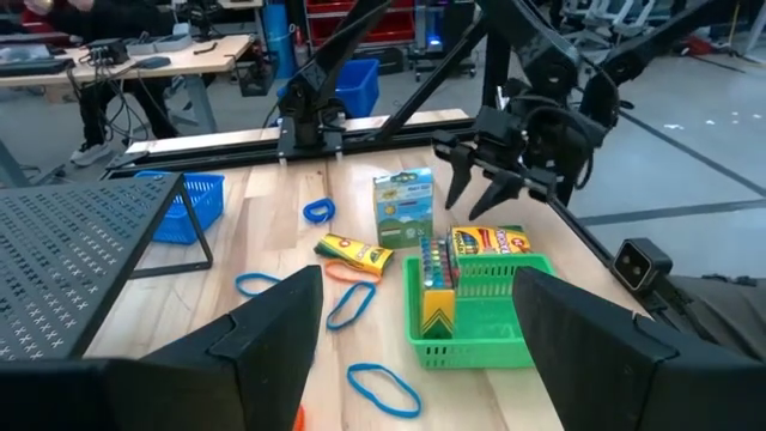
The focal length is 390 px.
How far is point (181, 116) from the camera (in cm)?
285.9
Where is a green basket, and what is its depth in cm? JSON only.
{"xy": [485, 346], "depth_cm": 34.4}
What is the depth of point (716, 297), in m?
0.392
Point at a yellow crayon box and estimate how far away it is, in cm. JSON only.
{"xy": [365, 256], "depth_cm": 48.5}
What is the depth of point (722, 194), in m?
2.033
